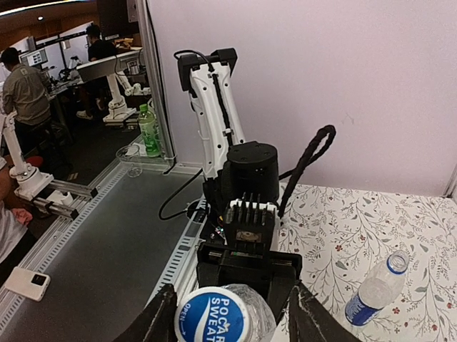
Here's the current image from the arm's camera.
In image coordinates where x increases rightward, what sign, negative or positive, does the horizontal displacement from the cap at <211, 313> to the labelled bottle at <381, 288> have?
positive
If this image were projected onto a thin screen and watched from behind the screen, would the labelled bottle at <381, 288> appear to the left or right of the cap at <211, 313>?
left
